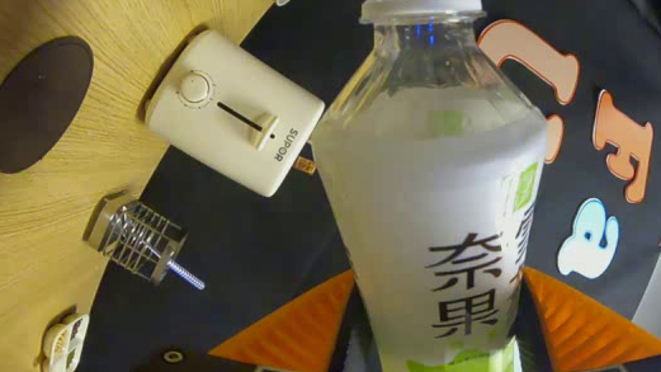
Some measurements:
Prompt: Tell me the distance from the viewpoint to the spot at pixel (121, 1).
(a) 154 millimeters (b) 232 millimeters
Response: b

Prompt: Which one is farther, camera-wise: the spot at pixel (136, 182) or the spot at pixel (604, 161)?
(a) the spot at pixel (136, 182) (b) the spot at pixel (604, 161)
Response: b

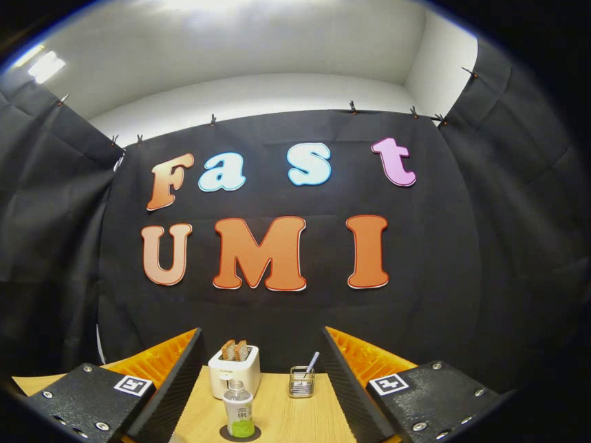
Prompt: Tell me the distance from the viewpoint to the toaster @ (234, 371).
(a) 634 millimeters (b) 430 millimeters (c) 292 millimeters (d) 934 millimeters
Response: b

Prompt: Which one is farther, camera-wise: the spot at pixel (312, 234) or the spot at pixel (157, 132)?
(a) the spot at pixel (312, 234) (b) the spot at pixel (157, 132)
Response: b

